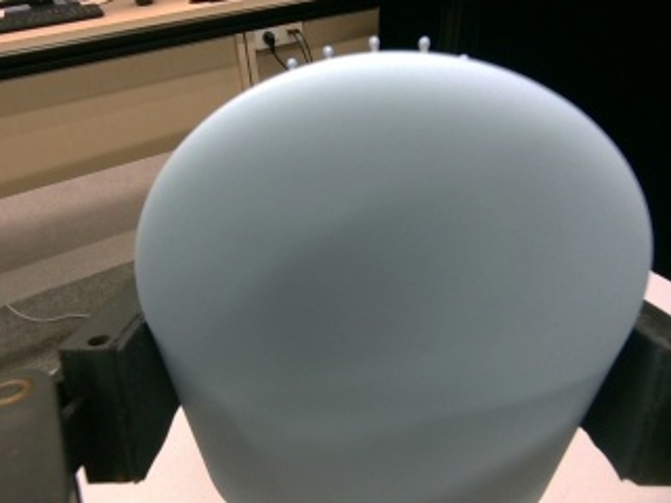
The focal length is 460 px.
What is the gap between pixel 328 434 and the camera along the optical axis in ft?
0.235

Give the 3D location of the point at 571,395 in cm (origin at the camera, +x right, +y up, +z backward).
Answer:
(3.7, -2.2, -7.1)

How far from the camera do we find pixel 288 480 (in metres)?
0.077

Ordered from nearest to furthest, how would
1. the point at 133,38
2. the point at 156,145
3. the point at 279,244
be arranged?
1. the point at 279,244
2. the point at 133,38
3. the point at 156,145

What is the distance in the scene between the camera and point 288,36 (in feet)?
4.901

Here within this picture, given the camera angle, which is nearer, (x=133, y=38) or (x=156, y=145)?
(x=133, y=38)

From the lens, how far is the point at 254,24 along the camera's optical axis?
1.040 metres

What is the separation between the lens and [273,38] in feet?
4.815

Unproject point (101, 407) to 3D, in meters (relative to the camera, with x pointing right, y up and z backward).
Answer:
(-0.036, -0.024, -0.069)

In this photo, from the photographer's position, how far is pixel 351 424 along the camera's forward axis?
0.071 meters

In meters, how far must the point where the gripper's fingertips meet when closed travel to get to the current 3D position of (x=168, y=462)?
0.311

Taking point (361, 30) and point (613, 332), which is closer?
point (613, 332)

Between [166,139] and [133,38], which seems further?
[166,139]

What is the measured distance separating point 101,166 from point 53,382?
159.1cm

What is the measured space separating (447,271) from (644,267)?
0.100 feet

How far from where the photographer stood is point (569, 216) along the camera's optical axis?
0.203ft

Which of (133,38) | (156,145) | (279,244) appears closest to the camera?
(279,244)

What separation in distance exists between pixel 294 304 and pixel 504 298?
0.029 metres

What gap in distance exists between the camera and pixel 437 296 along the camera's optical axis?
6.3cm

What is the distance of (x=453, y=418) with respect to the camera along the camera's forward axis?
0.229ft

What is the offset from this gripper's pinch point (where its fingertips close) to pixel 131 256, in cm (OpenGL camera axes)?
(-75.0, -1.2, -151.8)

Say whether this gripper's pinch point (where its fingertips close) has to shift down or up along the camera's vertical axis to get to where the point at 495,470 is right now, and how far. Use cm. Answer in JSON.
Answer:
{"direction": "down", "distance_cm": 2.8}

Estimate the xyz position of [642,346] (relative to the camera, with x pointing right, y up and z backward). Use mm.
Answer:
(49, -15, -73)

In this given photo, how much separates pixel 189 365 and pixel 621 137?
3.653 feet

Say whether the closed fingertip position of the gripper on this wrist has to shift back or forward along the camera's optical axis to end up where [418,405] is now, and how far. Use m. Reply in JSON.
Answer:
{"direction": "back", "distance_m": 0.045}

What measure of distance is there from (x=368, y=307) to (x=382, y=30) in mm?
1501

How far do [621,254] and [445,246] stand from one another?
2.6 centimetres
